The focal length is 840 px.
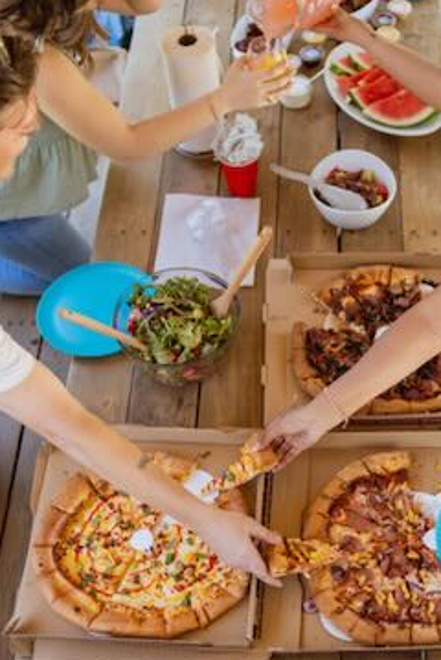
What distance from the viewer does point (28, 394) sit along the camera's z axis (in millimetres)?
1607

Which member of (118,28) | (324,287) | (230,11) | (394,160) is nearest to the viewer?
(324,287)

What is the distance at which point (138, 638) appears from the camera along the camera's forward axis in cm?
163

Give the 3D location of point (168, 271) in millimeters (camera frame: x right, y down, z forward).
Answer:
(-125, -139, 2063)

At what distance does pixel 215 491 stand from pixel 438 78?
134cm

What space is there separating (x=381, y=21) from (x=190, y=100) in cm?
82

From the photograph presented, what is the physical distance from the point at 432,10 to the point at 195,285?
1.59 m

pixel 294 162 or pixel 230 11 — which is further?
pixel 230 11

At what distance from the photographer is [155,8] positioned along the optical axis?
2.87 metres

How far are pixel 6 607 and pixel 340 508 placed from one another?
1.14 m

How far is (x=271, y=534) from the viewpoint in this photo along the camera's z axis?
167 cm

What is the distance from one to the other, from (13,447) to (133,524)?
1.12m

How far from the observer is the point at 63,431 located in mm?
1653

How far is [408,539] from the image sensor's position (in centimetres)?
173

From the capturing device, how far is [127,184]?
250cm

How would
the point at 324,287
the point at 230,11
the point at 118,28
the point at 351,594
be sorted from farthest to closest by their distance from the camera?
the point at 118,28
the point at 230,11
the point at 324,287
the point at 351,594

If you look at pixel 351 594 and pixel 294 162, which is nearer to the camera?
pixel 351 594

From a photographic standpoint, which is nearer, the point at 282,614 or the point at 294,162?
the point at 282,614

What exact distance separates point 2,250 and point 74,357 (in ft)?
2.78

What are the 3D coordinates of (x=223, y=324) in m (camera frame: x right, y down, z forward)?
(0.01, -0.01, 1.96)

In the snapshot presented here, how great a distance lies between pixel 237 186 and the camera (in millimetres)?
2399

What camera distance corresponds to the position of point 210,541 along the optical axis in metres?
1.67

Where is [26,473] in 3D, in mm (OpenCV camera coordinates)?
(-632, 470, 2748)
